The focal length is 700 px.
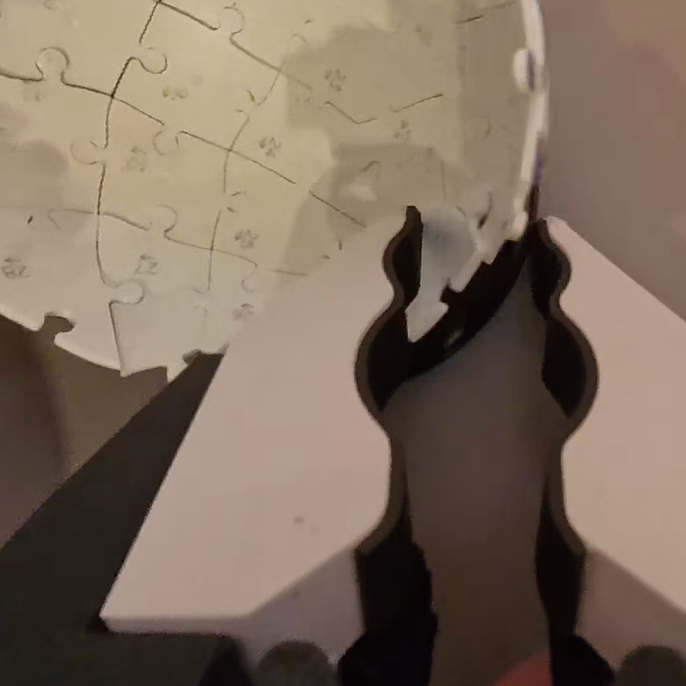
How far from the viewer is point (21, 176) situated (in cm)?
14.8

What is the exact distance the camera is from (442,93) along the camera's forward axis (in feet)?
0.38

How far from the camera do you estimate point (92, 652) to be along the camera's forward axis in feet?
0.22

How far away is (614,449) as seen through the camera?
0.08 meters

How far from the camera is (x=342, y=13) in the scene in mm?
121

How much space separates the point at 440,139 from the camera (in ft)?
0.40

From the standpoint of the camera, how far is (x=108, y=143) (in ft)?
0.49

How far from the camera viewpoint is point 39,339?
22.4 centimetres

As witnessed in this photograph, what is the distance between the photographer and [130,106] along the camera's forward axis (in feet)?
0.48
